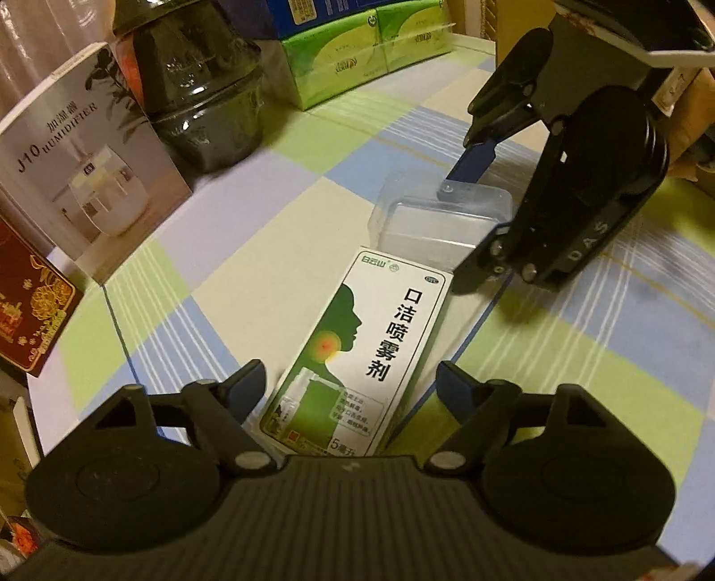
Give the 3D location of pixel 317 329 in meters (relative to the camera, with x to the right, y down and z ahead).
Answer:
(-0.016, 0.021, 0.159)

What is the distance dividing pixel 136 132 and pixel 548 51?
0.297 meters

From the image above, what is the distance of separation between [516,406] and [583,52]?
0.139 m

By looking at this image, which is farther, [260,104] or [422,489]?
[260,104]

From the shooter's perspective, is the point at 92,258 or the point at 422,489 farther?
the point at 92,258

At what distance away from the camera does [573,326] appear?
163 millimetres

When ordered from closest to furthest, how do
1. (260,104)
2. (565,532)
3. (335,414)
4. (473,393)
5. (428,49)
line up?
(565,532), (473,393), (335,414), (260,104), (428,49)

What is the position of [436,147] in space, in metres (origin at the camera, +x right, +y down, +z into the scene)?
(0.074, -0.120, 0.267)

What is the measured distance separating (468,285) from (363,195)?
0.367 feet

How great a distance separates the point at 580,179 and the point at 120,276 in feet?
1.103

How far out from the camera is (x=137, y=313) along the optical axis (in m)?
0.228

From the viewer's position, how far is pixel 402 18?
0.315m

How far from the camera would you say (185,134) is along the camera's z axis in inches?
9.62

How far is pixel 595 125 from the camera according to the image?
0.290ft

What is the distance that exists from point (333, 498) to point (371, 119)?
1.087ft

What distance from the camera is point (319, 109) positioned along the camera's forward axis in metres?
0.341

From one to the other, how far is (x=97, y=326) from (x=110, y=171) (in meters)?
0.133

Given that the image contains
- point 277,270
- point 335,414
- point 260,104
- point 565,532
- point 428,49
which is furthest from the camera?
point 428,49

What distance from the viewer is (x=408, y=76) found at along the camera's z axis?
1.173 feet

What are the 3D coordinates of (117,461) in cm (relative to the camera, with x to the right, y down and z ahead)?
(-4.8, 3.6, 4.9)

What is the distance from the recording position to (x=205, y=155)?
0.916ft

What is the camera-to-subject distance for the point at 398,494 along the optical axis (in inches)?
2.03

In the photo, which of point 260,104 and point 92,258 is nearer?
point 92,258
